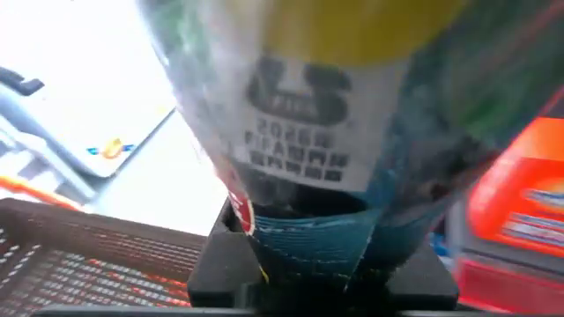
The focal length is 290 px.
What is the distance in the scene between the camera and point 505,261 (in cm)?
23.1

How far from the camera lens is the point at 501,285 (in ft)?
0.758

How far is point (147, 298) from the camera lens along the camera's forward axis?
0.377m

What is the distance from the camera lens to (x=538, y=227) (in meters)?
0.215

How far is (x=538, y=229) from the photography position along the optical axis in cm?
21.5

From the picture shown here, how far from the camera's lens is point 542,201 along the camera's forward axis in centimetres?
20.4

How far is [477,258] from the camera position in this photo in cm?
24.1

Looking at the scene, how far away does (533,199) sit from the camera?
0.679 feet
